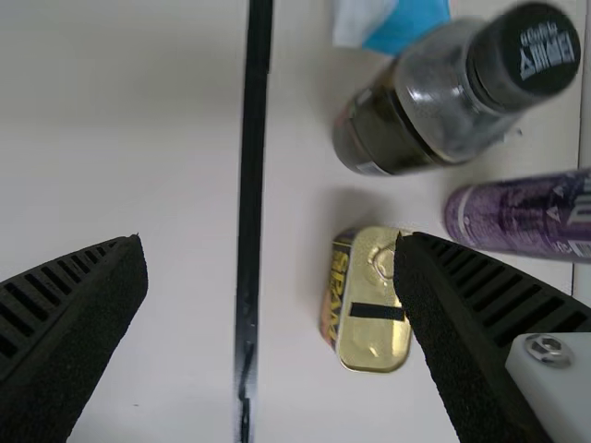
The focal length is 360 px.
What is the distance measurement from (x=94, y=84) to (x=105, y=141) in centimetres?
4.1

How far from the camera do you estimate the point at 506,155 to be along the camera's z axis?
1.086ft

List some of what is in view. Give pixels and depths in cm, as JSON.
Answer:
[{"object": "tin", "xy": [374, 317], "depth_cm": 25.0}]

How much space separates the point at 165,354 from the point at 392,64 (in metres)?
0.248

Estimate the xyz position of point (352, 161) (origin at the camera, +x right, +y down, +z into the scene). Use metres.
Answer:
(0.041, -0.044, 0.269)

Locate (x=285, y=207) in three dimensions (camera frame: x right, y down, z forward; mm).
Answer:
(-8, -11, 286)

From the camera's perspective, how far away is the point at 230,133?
27.6 centimetres

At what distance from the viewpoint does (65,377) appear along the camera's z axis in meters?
0.071

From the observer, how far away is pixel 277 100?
0.931 feet

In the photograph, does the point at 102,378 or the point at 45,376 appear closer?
the point at 45,376

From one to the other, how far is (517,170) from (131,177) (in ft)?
1.092

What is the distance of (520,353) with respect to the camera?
61mm

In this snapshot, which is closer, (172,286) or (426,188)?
(172,286)

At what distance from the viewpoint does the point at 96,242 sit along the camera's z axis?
0.257m

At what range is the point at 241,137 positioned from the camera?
278mm

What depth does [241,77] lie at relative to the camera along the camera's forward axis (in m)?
0.278

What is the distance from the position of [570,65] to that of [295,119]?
0.182 metres

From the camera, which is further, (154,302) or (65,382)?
(154,302)
